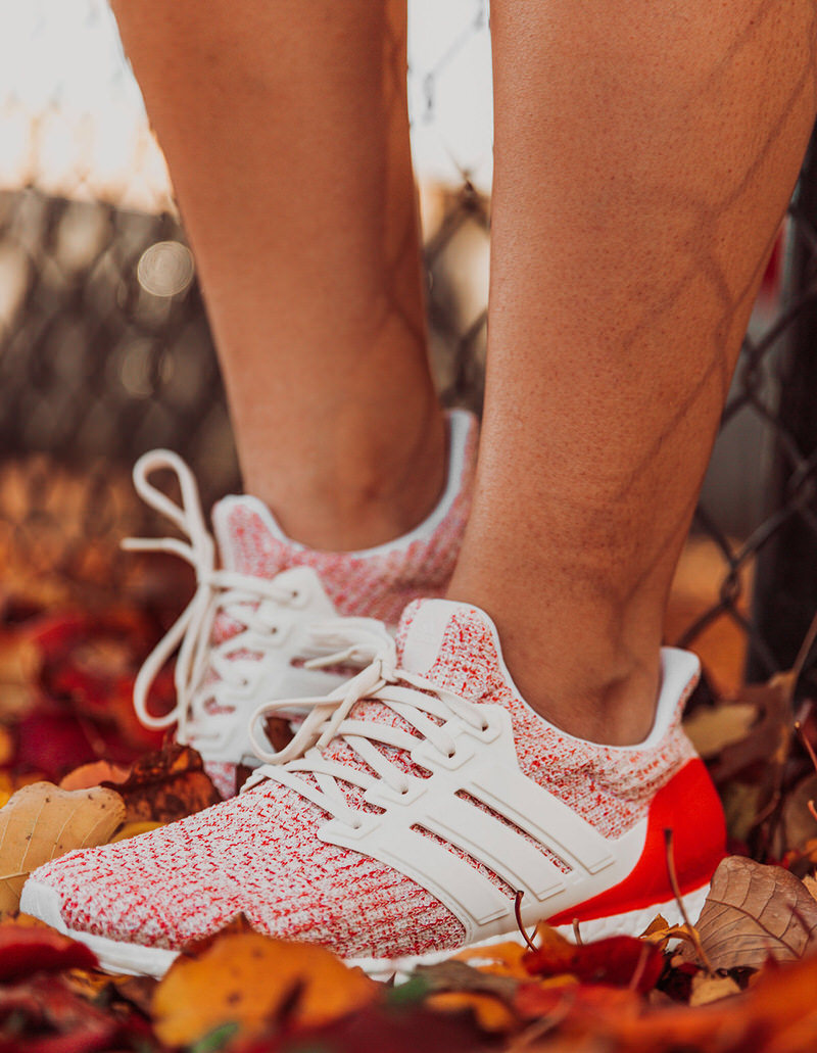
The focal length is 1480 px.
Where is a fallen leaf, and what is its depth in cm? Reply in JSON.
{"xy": [256, 988], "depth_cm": 46.9}
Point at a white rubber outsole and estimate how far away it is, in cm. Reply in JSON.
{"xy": [373, 968], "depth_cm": 56.3}
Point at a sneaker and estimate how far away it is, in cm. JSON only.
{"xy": [416, 821], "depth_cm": 58.4}
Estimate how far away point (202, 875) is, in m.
0.56
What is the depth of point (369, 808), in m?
0.59
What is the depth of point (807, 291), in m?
0.87
